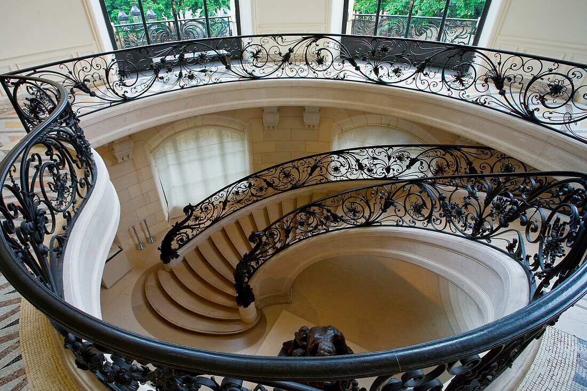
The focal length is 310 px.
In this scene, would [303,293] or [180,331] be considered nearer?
[180,331]

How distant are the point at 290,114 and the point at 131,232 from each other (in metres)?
5.29

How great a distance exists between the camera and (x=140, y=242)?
327 inches

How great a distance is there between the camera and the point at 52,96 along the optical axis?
614 centimetres

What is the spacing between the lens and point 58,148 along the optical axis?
281 cm

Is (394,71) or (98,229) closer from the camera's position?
(98,229)

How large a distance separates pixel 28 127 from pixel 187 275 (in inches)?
185

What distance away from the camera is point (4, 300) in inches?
98.1

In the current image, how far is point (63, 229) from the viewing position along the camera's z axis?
8.82ft

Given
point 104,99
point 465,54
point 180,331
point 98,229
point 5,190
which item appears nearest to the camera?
point 98,229

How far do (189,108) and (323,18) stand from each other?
4.05 meters

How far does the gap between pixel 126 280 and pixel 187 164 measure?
11.1ft

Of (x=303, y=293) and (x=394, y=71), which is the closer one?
(x=394, y=71)

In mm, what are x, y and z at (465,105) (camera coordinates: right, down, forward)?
(3014, -1575, 5449)

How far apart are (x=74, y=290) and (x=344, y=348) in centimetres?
349

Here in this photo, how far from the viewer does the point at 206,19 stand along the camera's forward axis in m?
7.98

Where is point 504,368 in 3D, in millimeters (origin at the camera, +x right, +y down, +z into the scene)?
(1279, 1051, 1880)

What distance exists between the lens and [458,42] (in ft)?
25.5

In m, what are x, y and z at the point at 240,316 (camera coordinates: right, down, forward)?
(-1.18, 2.69, 6.92)

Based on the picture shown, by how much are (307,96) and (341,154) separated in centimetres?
152

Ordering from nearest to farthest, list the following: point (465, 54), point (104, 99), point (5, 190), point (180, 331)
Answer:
point (5, 190), point (104, 99), point (180, 331), point (465, 54)

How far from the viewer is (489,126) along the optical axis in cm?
527

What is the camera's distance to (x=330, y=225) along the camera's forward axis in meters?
6.17
